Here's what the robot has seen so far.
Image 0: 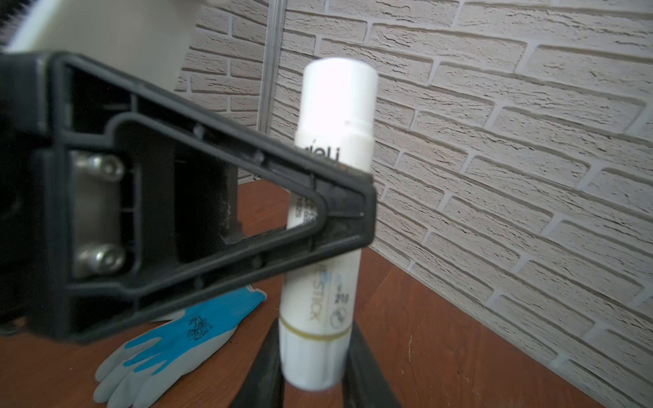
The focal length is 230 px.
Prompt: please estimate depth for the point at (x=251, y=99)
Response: 747 mm

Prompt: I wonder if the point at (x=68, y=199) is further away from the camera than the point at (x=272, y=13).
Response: nope

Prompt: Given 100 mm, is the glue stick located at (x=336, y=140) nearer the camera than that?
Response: yep

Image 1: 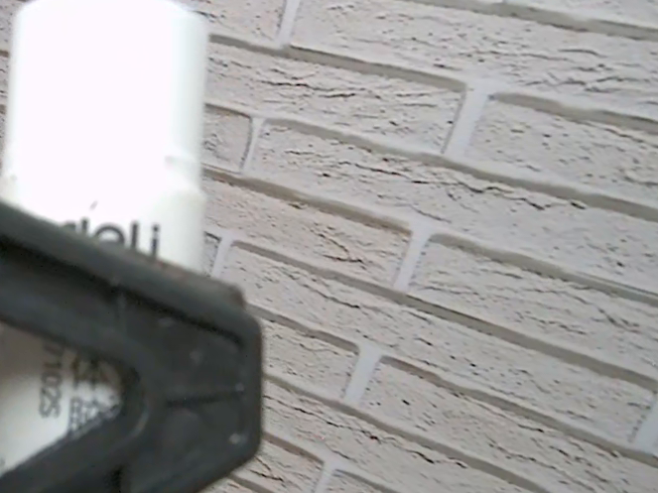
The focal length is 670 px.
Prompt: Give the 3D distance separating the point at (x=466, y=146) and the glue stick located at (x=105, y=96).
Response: 487 mm

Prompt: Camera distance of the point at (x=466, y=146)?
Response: 542 mm

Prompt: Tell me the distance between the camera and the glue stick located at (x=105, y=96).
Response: 69 mm

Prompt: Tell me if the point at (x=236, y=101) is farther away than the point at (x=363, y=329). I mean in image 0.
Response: yep

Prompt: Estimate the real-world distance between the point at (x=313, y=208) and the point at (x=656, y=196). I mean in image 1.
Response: 205 mm

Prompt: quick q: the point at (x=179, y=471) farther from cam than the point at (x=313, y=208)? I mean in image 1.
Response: nope

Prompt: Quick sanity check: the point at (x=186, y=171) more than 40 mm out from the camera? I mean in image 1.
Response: yep

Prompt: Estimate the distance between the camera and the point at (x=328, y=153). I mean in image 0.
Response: 62 mm

